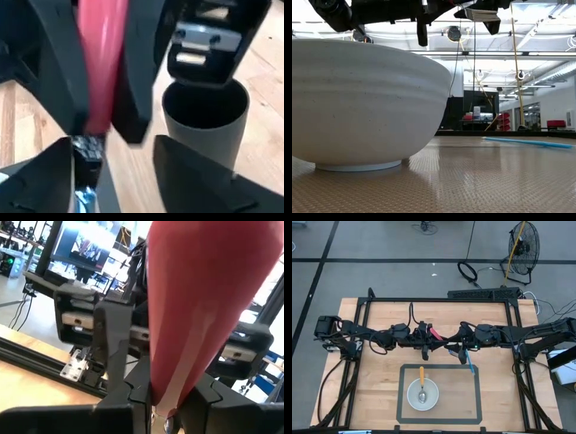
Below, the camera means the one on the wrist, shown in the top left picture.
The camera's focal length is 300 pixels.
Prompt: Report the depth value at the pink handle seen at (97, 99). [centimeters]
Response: 9.4

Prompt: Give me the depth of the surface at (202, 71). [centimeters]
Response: 18.7

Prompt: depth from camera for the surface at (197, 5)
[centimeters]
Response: 16.2

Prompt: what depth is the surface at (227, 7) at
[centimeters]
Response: 16.6

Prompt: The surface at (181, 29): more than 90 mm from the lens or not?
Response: yes

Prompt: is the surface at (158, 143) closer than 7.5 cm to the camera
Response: no

